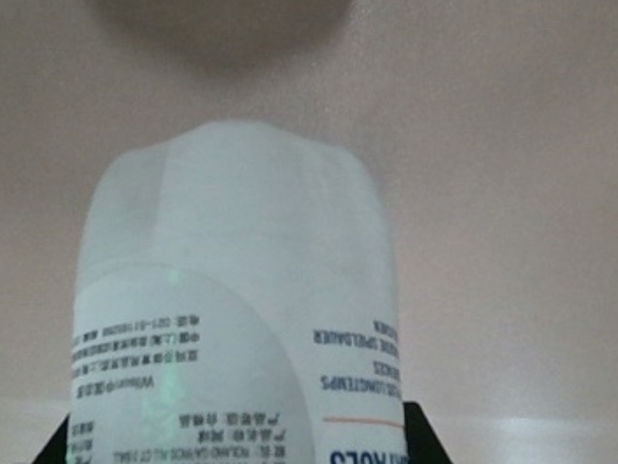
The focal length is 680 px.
Q1. Would you say the can seen at (228, 365) sits under 2 inches away from the camera? Reply YES or NO.
A1. NO

Q2. I'm trying to figure out if point (401, 58) or point (517, 160) is closer to the camera. Which? Reply in plain English.
A2. Point (401, 58) is closest.

Q3. How much distance separates the camera from point (270, 90)? Reply in plain English.
A3. Roughly 8.1 inches from the viewpoint.

Q4. Let me know the depth of point (154, 135). Reply in plain English.
A4. Roughly 8.7 inches from the viewpoint.

Q5. What's the depth to point (175, 70)? Reply in plain English.
A5. That's 7.8 inches.

Q6. Need the closer of point (419, 232) and point (349, 454) to the camera. Reply in plain English.
A6. Should be point (349, 454).

Q7. How far apart, point to point, are point (349, 454) and the can seen at (228, 365)? Reply in plain English.
A7. It comes to 1.0 inches.

Q8. How far is point (270, 90) to point (419, 232)? Reply in plain English.
A8. Just about 3.8 inches.

